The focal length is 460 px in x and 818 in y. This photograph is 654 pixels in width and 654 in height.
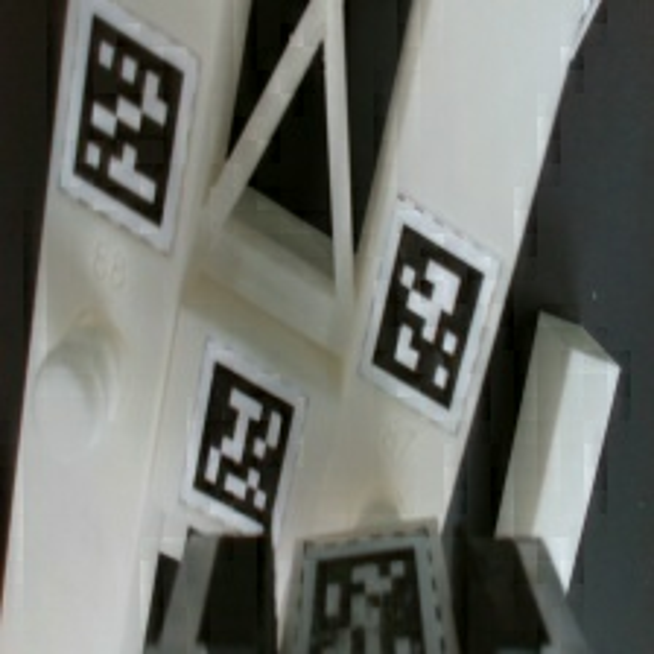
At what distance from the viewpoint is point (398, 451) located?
0.113 m

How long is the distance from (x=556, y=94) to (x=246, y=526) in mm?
91

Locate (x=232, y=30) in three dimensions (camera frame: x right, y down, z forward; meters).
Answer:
(-0.023, -0.039, 0.109)

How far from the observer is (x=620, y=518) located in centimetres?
22.7

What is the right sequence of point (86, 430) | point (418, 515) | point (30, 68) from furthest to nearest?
1. point (30, 68)
2. point (418, 515)
3. point (86, 430)

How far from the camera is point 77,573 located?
119 millimetres

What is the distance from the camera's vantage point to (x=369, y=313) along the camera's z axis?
4.24 inches

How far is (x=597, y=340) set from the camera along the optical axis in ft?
0.695

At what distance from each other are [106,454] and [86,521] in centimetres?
1.3

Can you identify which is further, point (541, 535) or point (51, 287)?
point (541, 535)

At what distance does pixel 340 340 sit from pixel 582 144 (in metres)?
0.140

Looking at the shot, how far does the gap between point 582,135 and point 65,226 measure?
0.633ft

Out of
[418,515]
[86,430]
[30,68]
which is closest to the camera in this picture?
[86,430]

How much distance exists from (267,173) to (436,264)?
109 mm

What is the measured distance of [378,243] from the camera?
10.5 centimetres

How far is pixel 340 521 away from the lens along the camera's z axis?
0.117 meters

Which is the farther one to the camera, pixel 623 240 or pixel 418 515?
pixel 623 240

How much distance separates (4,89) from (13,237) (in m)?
0.036

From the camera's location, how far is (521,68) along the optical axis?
9.8 centimetres

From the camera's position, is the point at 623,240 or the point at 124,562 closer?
the point at 124,562

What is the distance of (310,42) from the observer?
10.5 centimetres

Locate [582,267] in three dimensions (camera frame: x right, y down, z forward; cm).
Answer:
(11.2, -1.4, 20.6)

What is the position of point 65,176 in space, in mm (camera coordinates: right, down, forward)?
(-58, -18, 102)
